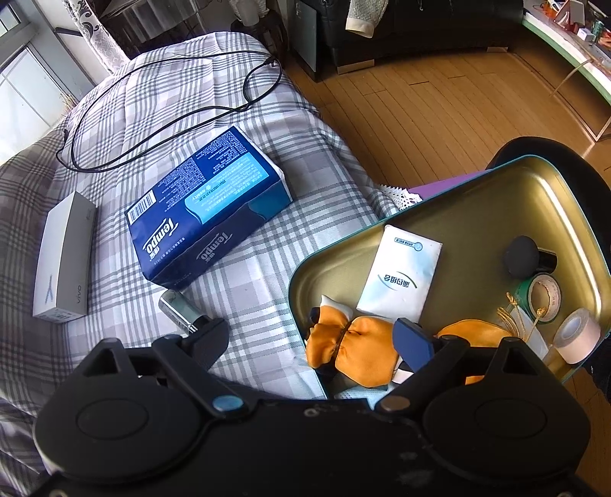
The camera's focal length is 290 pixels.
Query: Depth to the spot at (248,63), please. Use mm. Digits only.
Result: 411
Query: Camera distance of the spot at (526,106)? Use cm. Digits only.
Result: 77
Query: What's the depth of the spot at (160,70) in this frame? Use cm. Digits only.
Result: 43
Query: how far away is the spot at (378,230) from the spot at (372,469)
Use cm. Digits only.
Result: 21
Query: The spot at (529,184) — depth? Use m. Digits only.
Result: 0.23
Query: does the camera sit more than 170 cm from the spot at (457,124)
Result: no
